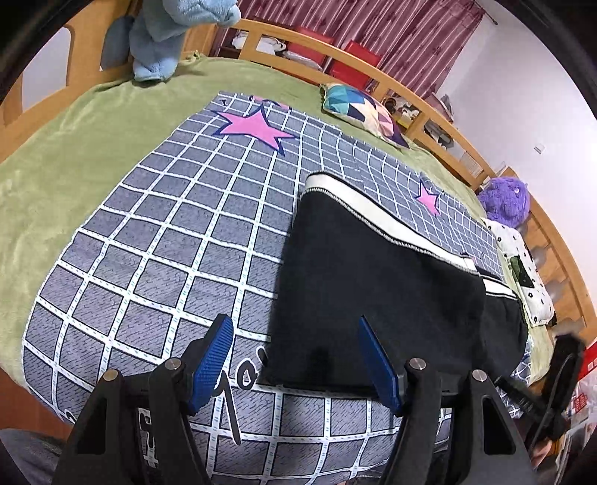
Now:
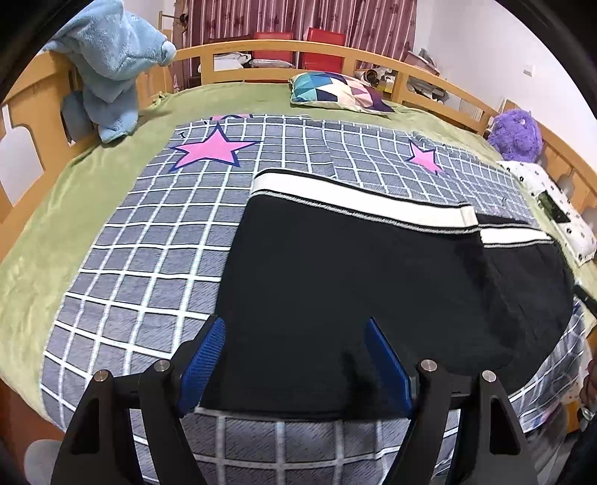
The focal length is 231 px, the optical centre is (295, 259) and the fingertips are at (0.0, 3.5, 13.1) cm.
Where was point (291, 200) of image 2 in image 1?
[343, 206]
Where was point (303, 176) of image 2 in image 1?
[352, 188]
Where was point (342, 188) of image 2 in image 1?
[379, 209]
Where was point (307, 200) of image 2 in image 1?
[354, 211]
